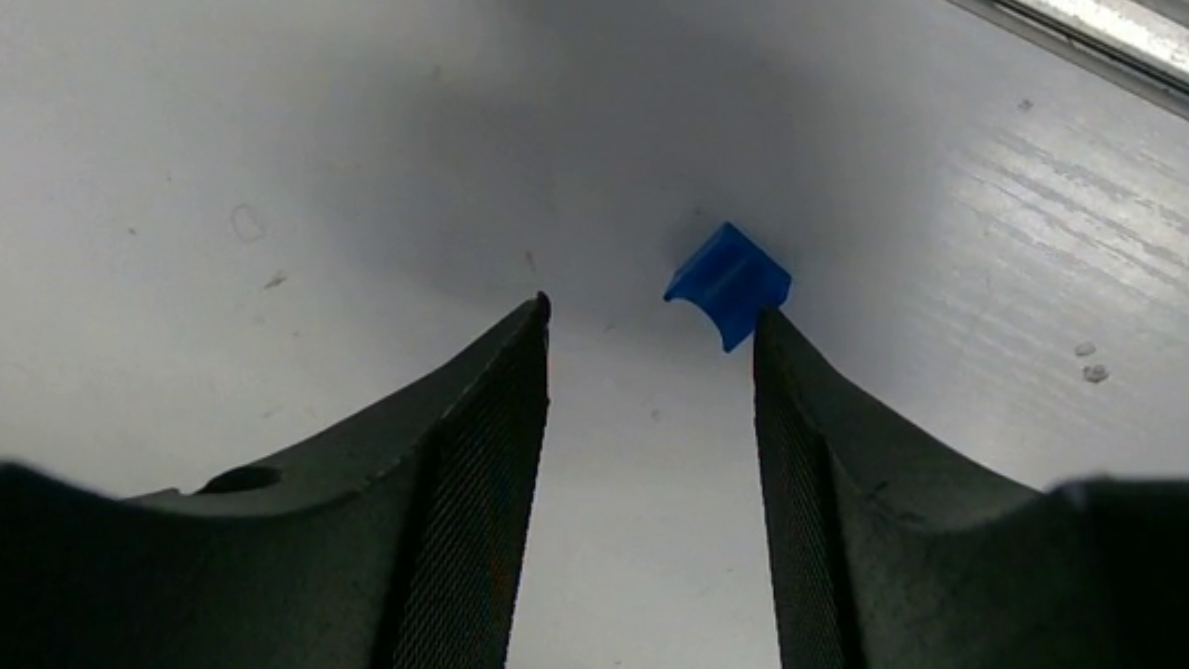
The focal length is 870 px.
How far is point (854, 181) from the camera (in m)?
0.148
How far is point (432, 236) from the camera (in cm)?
16.9
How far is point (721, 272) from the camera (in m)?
0.155
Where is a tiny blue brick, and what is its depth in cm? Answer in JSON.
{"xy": [734, 281], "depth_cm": 15.5}
